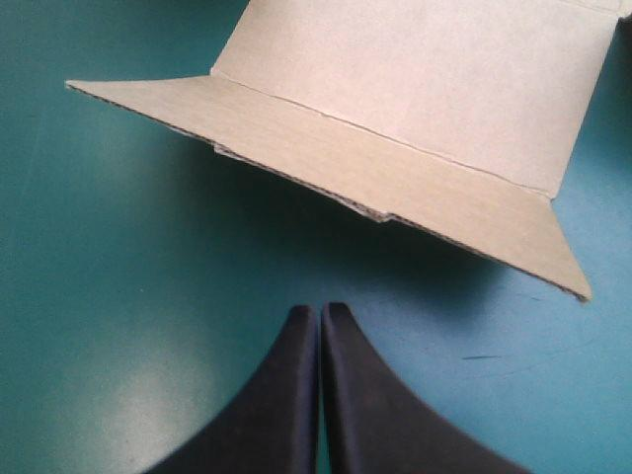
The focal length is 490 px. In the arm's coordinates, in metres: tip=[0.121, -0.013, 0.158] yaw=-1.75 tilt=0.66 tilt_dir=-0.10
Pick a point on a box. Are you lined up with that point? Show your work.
Box: pixel (415, 89)
Where the gripper would land, going straight down: (331, 350)
Offset right in the image ≈ 0.046 m
Offset up in the image ≈ 0.122 m
Image right, in the arm's axes = (cos(yaw), sin(yaw)) = (cos(-1.75), sin(-1.75)) = (-0.178, -0.984)
Image up, in the arm's axes = (-sin(yaw), cos(yaw)) = (0.984, -0.178)
Move = offset right · image right + offset up · image up = 0.046 · (-0.178, -0.984) + 0.122 · (0.984, -0.178) = (0.112, -0.067) m
New position = tip + move = (0.121, -0.013) + (0.112, -0.067) = (0.233, -0.080) m
Length of the move = √(0.112² + (-0.067)²) = 0.131 m
Lined up (within 0.02 m)? 0.131 ≥ 0.02, so no
